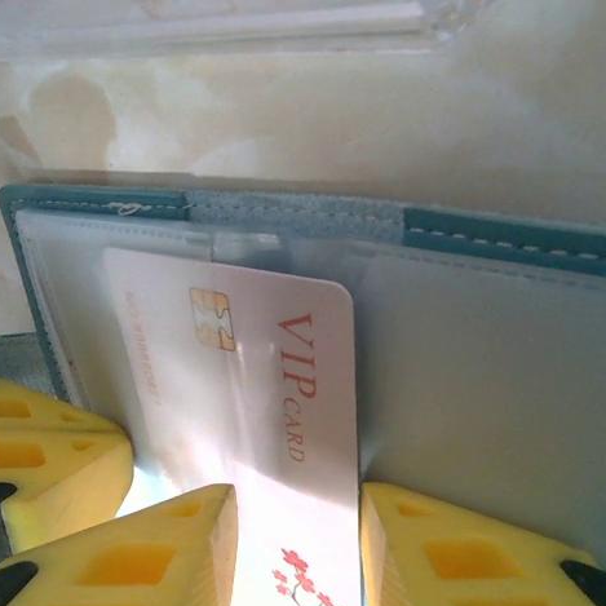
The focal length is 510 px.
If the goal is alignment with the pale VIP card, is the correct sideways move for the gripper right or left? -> left
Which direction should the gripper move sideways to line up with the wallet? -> right
